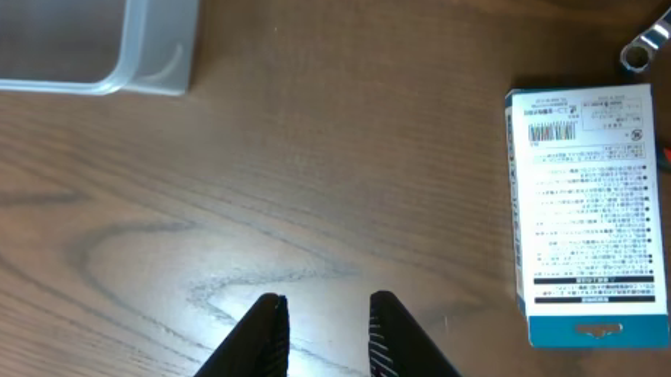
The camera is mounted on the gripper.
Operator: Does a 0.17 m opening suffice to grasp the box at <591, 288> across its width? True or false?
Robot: True
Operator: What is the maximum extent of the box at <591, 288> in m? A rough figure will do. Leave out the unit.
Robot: 0.15
